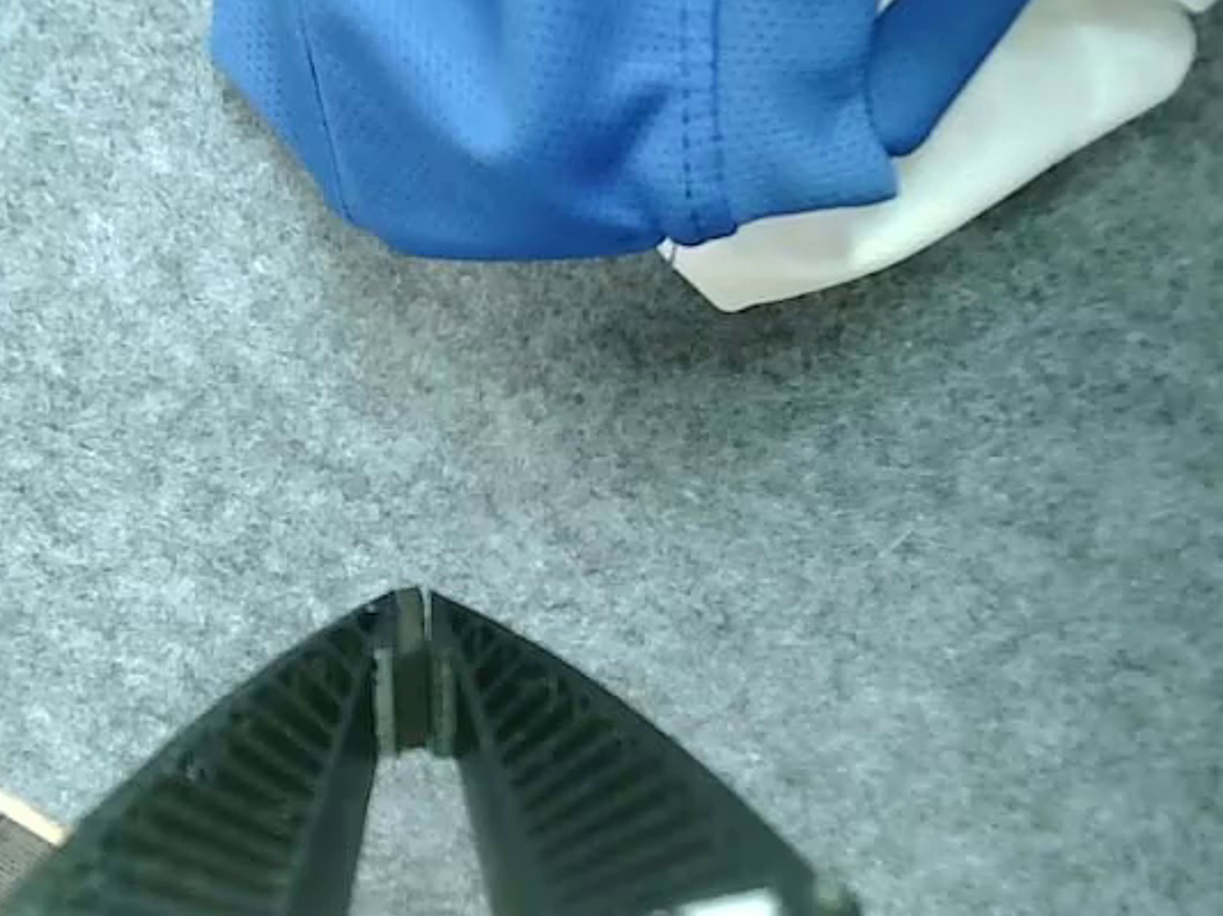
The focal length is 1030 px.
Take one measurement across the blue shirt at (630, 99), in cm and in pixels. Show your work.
Physical size ≈ 13.4 cm
Edge pixels: (248, 99), (1166, 99)
Size in the image = 1166 - 248 = 918 px
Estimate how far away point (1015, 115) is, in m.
0.141
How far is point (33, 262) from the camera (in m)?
0.179
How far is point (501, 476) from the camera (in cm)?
18.6
